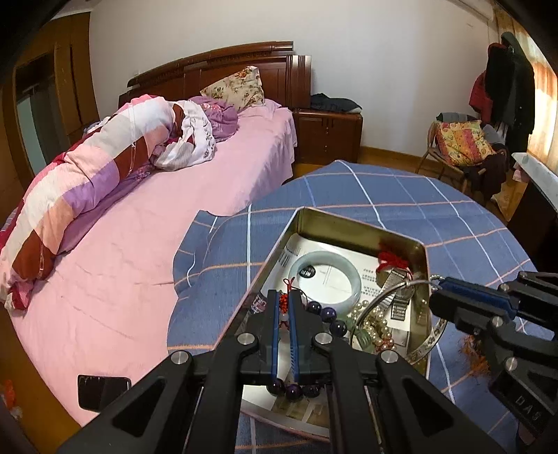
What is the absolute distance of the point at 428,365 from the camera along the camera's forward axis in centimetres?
10.9

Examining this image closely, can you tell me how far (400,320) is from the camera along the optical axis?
180mm

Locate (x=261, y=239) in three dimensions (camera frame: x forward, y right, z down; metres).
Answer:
(0.255, -0.024, -0.003)

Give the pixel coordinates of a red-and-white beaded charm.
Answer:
(285,316)

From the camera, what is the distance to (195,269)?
0.383 metres

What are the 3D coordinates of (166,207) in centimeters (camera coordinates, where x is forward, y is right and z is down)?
(57.3, -34.5, -10.1)

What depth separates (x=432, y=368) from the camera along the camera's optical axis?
0.463 feet

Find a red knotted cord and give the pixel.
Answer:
[392,260]

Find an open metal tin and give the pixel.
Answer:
(349, 218)

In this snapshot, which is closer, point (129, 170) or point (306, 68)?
point (129, 170)

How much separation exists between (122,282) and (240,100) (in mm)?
1423

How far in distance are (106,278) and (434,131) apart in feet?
6.113

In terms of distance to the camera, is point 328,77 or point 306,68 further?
point 328,77

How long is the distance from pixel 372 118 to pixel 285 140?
1126mm

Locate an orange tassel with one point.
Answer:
(471,353)

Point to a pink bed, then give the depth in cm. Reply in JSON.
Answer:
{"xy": [146, 227], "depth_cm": 51.0}

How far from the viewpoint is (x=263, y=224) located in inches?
10.77

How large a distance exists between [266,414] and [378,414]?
110mm

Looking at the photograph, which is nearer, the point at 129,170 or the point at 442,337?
the point at 442,337

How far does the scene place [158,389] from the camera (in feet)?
0.164

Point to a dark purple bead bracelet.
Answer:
(330,313)

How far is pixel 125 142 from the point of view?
1.842 feet

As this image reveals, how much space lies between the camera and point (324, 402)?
131 millimetres
